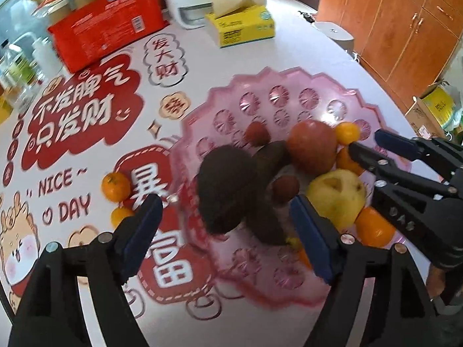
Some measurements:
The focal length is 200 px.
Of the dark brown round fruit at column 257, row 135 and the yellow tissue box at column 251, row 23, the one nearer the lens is the dark brown round fruit.
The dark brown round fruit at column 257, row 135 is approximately 2.9 centimetres in width.
